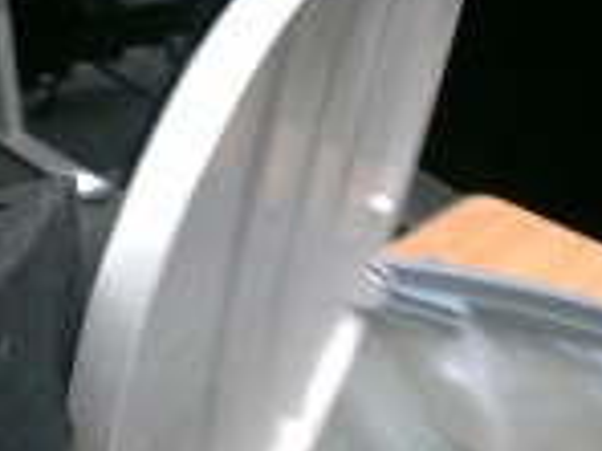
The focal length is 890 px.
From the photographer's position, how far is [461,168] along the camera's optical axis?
1655mm

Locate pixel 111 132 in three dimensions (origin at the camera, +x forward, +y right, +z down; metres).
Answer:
(2.275, -0.484, -0.237)

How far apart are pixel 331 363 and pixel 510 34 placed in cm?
132.6

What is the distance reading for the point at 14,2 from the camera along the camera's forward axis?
2.204m

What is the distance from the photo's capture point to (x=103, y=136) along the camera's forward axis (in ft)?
7.362

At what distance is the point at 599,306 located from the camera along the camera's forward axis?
10.04 inches

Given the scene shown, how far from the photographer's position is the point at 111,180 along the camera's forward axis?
2070 mm

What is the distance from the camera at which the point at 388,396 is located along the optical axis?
280 millimetres

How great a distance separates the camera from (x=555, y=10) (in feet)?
4.602

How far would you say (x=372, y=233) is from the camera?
9.63 inches

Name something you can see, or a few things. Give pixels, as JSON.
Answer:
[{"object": "lid", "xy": [266, 245]}]

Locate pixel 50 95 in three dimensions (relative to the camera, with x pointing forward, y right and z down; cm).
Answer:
(236.6, -66.5, -34.4)
